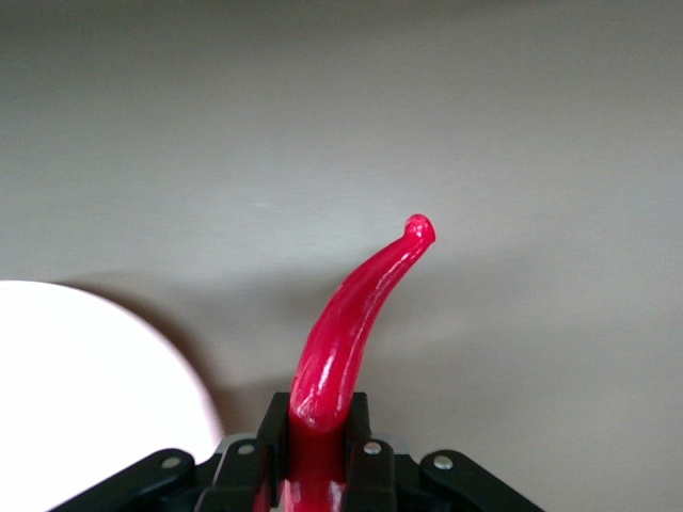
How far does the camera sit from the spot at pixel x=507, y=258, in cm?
22.6 centimeters
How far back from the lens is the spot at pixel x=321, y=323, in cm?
14.8 centimeters
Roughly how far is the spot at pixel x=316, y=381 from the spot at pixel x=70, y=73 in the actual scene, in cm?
21.9 centimeters
